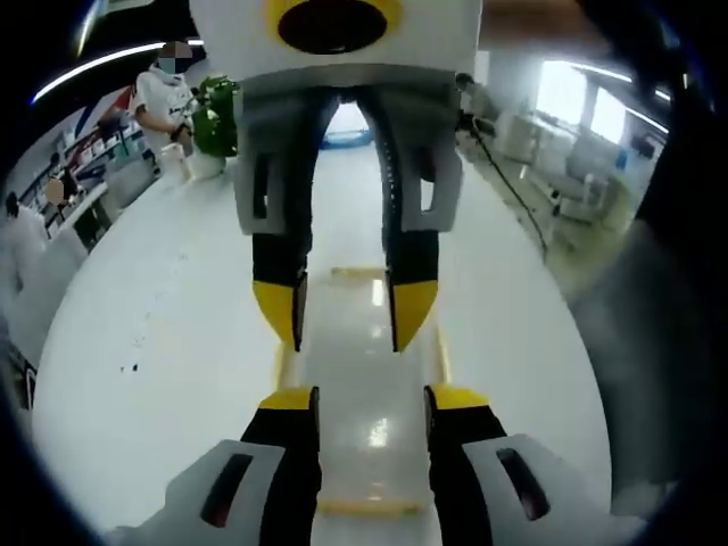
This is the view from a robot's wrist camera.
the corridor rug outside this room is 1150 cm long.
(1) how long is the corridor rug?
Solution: the corridor rug is 1150 cm long.
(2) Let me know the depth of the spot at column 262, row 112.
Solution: Close to 7 centimeters.
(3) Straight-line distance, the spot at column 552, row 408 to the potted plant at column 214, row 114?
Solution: approx 76 centimeters
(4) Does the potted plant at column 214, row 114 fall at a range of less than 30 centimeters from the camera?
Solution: No
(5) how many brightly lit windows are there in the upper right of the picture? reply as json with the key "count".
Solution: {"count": 2}
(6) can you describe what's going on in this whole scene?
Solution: a gripper with yellow and black fingertips is over a white table, with a pale rectangular object with yellowish edges below it. a plant sits toward the far left of the table, and a person in a mask and light clothing stands behind it. the background looks like a bright indoor workspace with desks, chairs and windows.
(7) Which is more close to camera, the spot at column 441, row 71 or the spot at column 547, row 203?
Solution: It's the spot at column 441, row 71.
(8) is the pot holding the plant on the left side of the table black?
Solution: no, the pot on the left is white.
